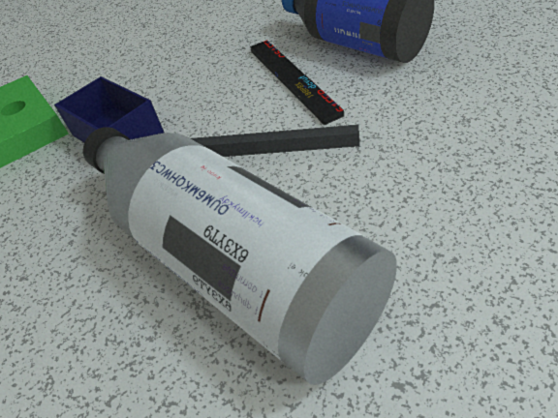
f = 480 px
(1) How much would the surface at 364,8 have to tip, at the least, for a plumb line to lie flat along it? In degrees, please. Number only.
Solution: 37
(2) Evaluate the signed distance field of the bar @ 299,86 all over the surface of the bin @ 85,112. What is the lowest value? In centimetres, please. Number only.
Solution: 11.0
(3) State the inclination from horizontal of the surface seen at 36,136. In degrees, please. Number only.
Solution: 90
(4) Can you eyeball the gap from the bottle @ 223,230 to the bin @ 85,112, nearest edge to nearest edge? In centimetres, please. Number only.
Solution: 2.0
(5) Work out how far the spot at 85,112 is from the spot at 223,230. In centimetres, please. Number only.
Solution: 24.8
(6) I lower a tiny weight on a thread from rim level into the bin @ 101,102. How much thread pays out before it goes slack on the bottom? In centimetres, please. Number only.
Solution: 3.0
